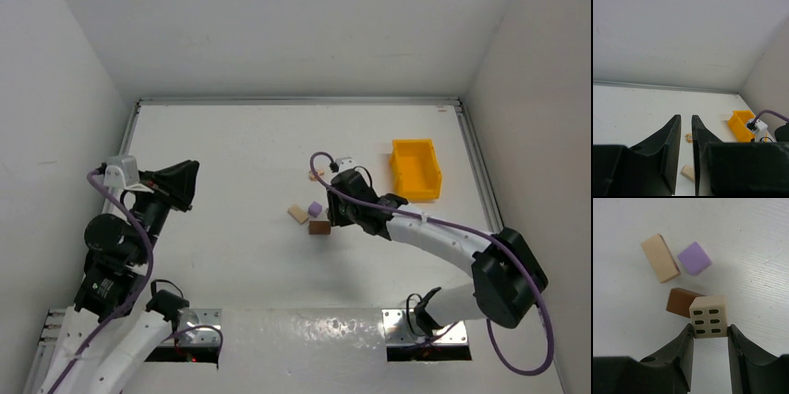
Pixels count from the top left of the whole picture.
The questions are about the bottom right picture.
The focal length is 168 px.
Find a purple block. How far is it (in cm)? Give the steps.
Pixel: (694, 258)
Opposite edges: (686, 248), (702, 270)
Apparent size = sqrt((702 - 686)^2 + (270 - 248)^2) = 27 px
Physical size: about 3.2 cm
Depth = focal length * physical size / apparent size = 168 * 3.2 / 27 = 19.9 cm
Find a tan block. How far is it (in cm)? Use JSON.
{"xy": [660, 263], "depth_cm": 22.1}
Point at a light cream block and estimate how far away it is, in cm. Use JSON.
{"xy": [709, 317], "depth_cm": 13.8}
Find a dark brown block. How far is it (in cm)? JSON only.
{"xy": [678, 302], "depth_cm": 21.0}
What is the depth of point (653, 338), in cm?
25.2
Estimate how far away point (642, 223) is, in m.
0.23
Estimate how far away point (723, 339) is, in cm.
24.0
